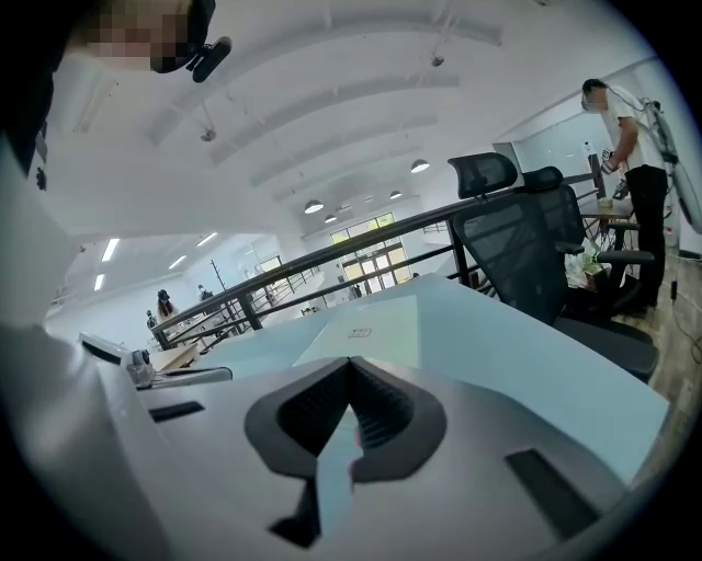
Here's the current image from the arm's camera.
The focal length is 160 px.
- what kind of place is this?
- it's a big indoor workspace with white walls, a high ceiling and hanging lamps.
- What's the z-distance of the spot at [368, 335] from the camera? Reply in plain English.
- 0.34 m or so.
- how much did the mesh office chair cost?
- can't tell from the photo
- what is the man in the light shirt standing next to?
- he's standing next to a table, behind the office chairs.
